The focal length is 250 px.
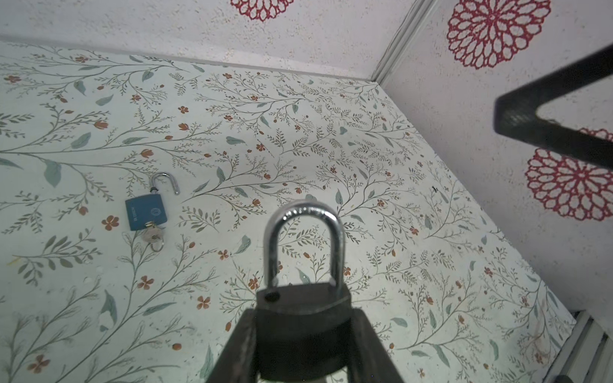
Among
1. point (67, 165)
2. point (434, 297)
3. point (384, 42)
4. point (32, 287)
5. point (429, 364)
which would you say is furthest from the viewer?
point (384, 42)

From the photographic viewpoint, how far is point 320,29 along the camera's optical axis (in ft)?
2.07

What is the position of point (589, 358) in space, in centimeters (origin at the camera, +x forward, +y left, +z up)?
(46.7, -50.1, -27.4)

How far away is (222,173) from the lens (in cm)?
38.3

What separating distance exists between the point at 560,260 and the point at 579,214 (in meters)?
0.10

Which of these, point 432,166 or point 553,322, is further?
point 432,166

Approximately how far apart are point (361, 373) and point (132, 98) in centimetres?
47.5

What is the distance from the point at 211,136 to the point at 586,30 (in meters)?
0.71

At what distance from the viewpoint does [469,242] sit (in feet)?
1.71

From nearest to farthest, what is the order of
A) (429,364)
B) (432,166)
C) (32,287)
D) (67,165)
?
(32,287), (67,165), (429,364), (432,166)

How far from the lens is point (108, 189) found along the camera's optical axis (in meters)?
0.31

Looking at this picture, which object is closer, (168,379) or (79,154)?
(168,379)

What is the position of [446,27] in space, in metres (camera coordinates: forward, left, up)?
(0.654, -0.372, 0.411)

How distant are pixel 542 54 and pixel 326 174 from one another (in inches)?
20.32

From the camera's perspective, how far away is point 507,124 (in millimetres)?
113

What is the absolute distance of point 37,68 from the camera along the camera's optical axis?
0.36 metres

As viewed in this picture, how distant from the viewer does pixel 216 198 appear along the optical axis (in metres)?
0.36

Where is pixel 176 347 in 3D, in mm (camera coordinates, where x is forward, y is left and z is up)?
(251, 126, -141)

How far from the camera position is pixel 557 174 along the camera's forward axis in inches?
20.97

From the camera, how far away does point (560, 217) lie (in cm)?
54.1

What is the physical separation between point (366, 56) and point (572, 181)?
0.57m

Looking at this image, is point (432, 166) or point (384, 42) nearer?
point (432, 166)

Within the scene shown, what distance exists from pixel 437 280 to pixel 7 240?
1.797ft
